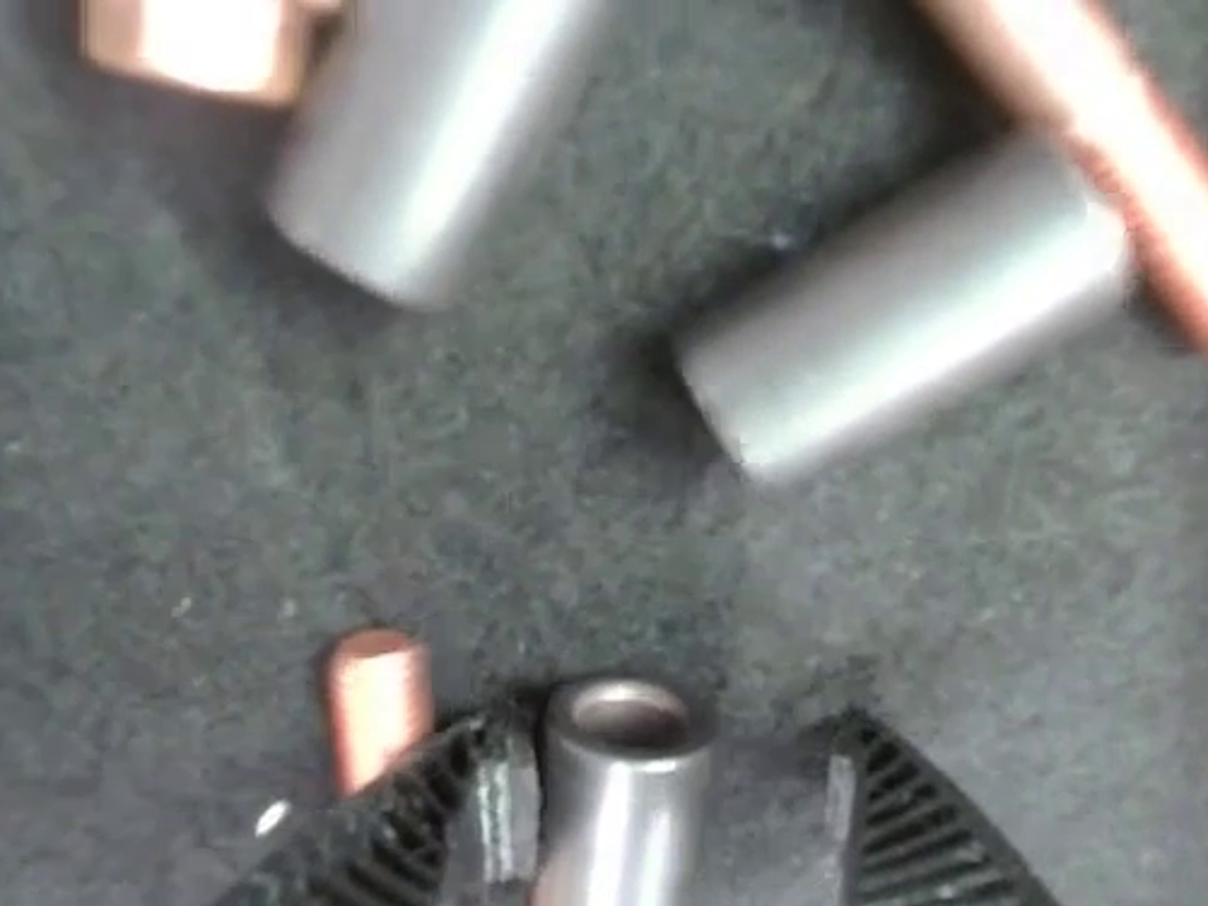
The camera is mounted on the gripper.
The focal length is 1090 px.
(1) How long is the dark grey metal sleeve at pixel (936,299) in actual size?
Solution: 4.1 cm
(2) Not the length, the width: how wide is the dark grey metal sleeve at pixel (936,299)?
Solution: 1.9 cm
